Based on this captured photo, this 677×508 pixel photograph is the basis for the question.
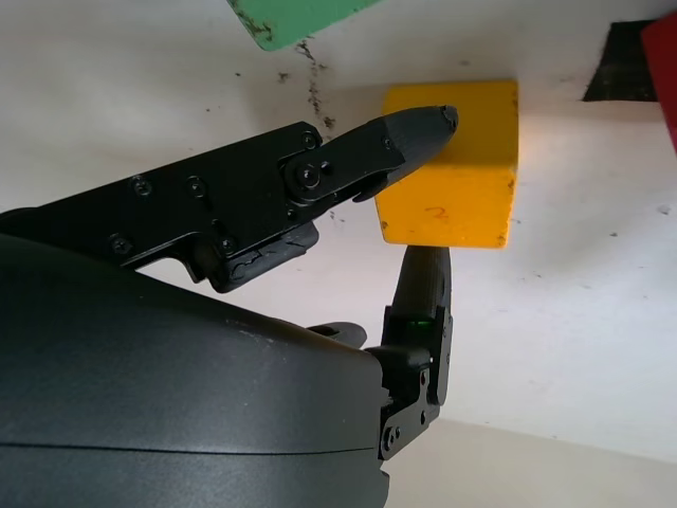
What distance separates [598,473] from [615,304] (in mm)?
429

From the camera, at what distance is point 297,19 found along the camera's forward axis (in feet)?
0.322

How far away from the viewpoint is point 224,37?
0.162 m

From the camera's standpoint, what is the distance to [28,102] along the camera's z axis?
0.212 meters

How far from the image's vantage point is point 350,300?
0.336 metres

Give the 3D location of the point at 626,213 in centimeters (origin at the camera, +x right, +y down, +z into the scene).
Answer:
(13.4, -2.0, 19.7)

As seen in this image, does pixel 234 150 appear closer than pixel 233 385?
No

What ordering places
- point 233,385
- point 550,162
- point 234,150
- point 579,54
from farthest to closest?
point 550,162, point 579,54, point 234,150, point 233,385

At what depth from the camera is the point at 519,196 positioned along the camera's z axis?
203mm

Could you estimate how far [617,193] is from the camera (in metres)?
0.188

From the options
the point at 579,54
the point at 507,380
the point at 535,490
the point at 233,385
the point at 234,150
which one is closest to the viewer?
the point at 233,385

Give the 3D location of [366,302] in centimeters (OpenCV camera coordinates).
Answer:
(1.5, 3.8, 33.3)

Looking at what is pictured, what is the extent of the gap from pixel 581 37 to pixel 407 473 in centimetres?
60.7

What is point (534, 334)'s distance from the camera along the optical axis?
0.329 metres

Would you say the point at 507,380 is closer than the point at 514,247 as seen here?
No

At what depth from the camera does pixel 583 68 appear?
14.3 centimetres

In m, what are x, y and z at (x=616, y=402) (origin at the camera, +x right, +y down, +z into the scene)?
(0.271, 0.148, 0.414)

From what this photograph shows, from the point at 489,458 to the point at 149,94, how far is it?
61.4cm

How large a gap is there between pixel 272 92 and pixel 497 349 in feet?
0.963

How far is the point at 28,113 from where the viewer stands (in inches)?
8.65

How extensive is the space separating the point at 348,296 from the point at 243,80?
0.636 ft

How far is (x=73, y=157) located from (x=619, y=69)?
0.906 feet

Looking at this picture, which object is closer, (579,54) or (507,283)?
(579,54)
